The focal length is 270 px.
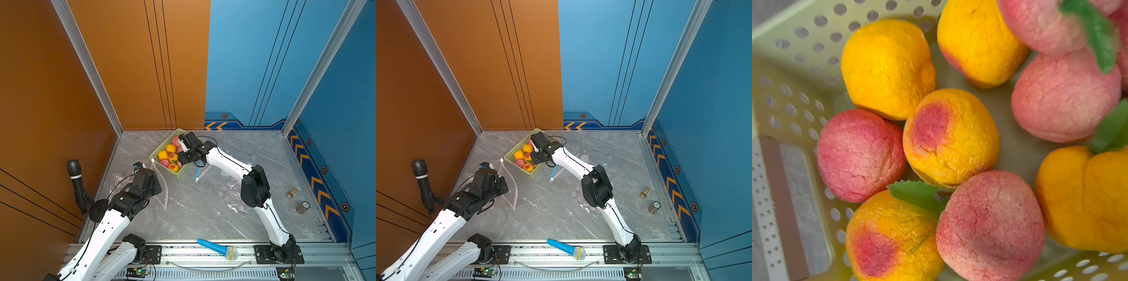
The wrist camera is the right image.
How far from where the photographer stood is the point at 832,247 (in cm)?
17.3

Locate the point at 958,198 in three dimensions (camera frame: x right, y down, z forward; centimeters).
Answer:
(1.0, 2.9, 14.3)

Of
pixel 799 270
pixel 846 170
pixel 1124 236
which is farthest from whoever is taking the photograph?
pixel 846 170

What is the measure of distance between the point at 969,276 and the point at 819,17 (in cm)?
17.6

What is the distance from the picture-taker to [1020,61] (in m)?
0.192

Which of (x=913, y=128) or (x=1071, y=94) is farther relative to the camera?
(x=913, y=128)

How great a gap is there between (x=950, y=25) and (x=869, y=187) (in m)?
0.111

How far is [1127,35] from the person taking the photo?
0.490ft

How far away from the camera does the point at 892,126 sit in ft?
0.635

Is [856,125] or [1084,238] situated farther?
[856,125]

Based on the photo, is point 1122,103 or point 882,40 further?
point 882,40

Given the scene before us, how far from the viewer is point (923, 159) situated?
0.532 feet

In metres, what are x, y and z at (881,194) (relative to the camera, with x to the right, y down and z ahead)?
(-0.036, 0.032, 0.175)

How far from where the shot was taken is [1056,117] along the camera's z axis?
14.9cm

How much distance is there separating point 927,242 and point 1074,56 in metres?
0.130

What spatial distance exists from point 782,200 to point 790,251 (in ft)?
0.090

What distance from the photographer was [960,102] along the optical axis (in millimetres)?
163

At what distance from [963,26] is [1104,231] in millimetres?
139

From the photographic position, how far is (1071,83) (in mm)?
142

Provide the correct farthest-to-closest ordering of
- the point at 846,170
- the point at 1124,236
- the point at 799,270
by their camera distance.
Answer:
the point at 846,170 → the point at 799,270 → the point at 1124,236

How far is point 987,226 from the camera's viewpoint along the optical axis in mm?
132

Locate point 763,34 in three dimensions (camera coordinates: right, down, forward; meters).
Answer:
(-0.108, -0.061, 0.185)

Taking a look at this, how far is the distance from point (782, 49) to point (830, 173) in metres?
0.087
